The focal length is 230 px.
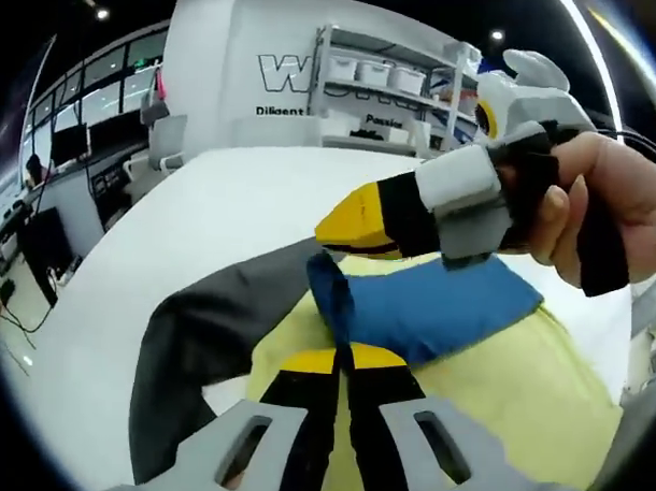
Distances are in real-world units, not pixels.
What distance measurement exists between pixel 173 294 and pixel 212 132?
7.849ft

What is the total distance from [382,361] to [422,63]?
314.9 cm

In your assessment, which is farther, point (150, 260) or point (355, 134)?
point (355, 134)

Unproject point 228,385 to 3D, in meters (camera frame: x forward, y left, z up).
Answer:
(0.119, 0.067, -0.092)

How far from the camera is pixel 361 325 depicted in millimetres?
171

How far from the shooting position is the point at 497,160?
0.228 feet

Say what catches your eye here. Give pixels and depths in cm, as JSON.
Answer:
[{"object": "garment", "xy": [440, 309], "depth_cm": 19.0}, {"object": "white counter", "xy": [194, 202], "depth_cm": 35.6}]

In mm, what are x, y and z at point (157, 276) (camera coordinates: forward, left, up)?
(193, 183, -33)

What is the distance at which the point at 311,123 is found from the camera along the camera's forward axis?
3.197 feet

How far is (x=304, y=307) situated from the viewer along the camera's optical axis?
0.182 m

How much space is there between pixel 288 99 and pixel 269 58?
57.1 cm

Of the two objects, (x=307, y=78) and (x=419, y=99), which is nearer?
(x=419, y=99)

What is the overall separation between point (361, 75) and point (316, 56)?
2.288ft

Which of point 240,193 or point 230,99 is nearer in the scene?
point 240,193

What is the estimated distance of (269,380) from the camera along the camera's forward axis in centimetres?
11.4

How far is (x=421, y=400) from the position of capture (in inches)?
2.17

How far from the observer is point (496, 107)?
3.35 inches

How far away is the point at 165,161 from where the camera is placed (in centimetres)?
128.3
